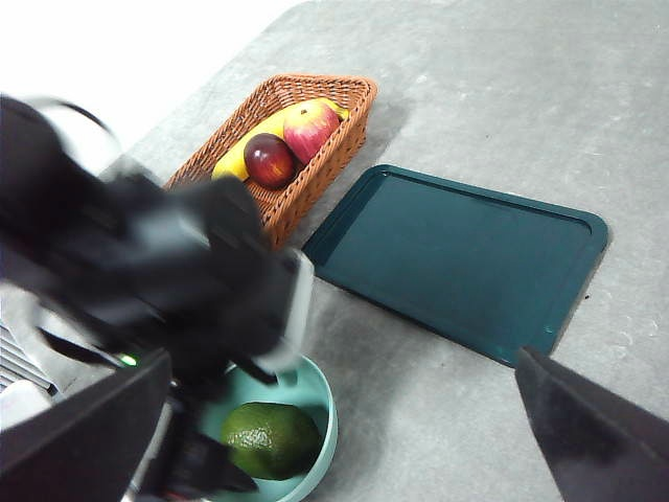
**is the red-orange fruit seen at (310, 129) further away than 100 centimetres from cam
Answer yes or no.**
No

**Please compute the straight-line distance between the dark green tray seen at (460, 256) and the spot at pixel (627, 28).**
Around 38.5 centimetres

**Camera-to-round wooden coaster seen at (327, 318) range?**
No round wooden coaster visible

**Is the spot at pixel (508, 415) more in the foreground than the wicker basket? Answer yes or no.**
Yes

